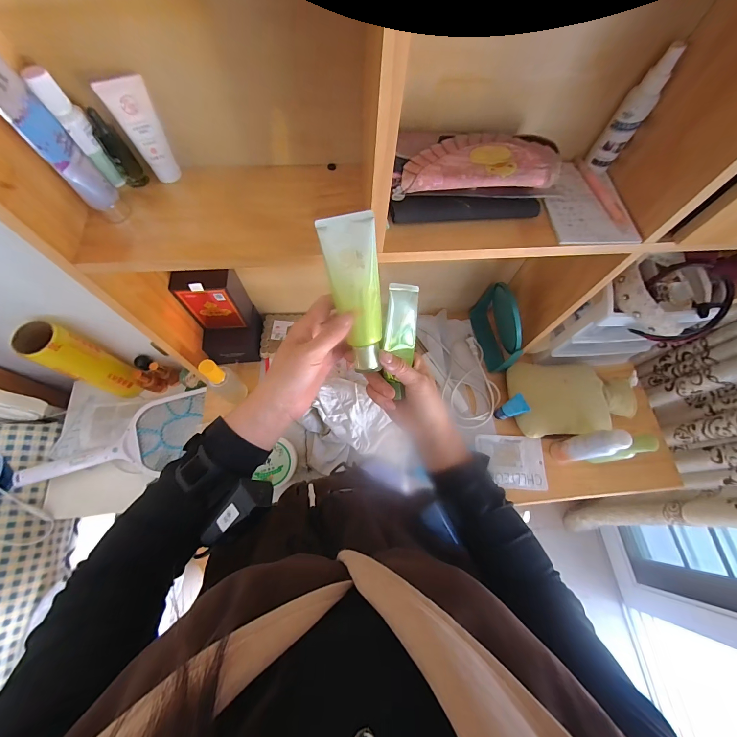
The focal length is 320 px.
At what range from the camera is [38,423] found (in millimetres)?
855

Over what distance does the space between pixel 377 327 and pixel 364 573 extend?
20.2 cm

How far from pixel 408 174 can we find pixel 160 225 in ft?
0.984

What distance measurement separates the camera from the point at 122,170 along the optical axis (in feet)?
1.222

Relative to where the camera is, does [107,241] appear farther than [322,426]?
No

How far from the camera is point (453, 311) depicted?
77.8 centimetres

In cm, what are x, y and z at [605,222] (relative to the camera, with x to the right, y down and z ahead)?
(29.6, -18.2, 39.6)

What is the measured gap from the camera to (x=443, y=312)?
30.54 inches

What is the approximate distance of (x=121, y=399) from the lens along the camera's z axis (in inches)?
36.01

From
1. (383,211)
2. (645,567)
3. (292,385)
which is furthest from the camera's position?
(645,567)

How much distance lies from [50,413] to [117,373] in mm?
246

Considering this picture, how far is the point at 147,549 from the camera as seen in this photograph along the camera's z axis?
0.292m

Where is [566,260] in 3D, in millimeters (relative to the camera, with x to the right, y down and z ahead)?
(330, -180, 528)

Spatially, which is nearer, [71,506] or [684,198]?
[684,198]

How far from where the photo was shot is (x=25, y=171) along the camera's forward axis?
0.299 meters

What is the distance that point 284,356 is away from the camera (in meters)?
0.282

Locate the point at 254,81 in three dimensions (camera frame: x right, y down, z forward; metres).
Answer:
(-0.119, -0.298, 0.329)

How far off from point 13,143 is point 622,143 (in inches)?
25.71

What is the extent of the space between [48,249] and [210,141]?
0.691 feet

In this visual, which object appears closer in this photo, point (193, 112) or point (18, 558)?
point (193, 112)

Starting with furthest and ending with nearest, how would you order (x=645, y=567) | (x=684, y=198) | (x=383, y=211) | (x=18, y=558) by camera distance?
(x=645, y=567), (x=18, y=558), (x=684, y=198), (x=383, y=211)

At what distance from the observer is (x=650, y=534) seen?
104.1 cm

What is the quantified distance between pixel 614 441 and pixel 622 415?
21.4cm
